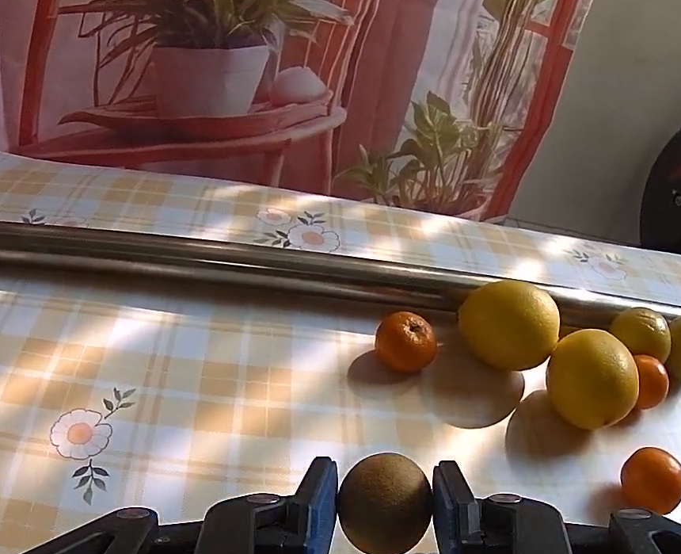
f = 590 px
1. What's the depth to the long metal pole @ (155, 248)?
34.9 centimeters
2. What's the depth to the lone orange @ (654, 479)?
26.6 centimeters
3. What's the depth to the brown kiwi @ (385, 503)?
13.1 centimeters
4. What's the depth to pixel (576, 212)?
155.2 centimeters
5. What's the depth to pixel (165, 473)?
25.1 centimeters
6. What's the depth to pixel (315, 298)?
37.5 centimeters
